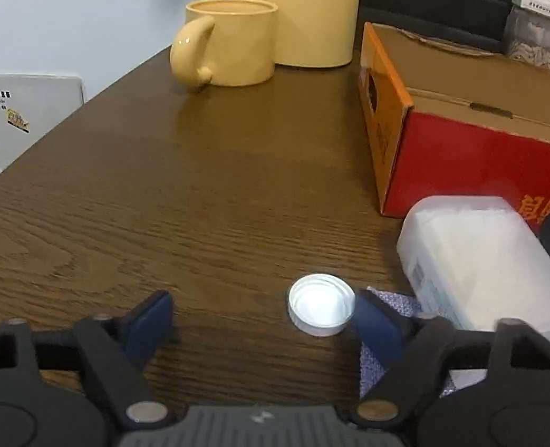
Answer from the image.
Query: Distance of the white bottle cap at (322,304) from the lens?
Result: 17.0cm.
Query: In terms of depth, which comes first from the camera: the point at (273,98) or the brown wooden bench at (140,186)?
Result: The brown wooden bench at (140,186).
Query: For the log: distance between the point at (273,98) and the frosted plastic box at (488,265)?
Result: 26.6cm.
Query: which is nearer, the frosted plastic box at (488,265) or the yellow mug at (230,41)
Result: The frosted plastic box.
Query: Quick check: how far is the yellow mug at (230,41) from the brown wooden bench at (140,186)?
Result: 18.3cm.
